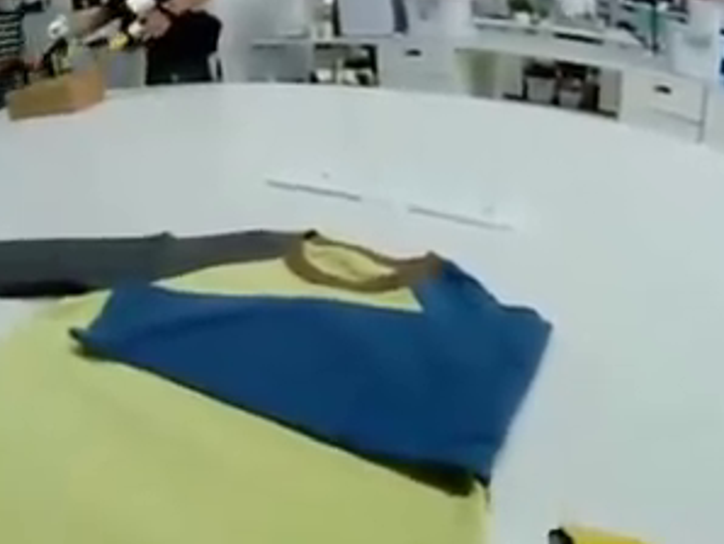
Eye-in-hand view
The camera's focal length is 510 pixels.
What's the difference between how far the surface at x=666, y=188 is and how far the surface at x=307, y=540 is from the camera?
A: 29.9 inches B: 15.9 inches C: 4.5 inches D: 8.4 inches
B: 15.9 inches
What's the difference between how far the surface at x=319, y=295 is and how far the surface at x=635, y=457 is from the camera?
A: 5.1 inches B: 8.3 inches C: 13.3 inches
A: 5.1 inches
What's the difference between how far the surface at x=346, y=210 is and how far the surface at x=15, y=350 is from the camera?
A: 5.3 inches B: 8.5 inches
B: 8.5 inches
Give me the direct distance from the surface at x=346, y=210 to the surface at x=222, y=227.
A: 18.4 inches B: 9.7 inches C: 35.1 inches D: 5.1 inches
D: 5.1 inches
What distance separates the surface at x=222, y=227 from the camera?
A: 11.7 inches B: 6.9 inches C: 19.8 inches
C: 19.8 inches
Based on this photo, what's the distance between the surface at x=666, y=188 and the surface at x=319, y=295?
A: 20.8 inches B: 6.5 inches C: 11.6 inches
A: 20.8 inches
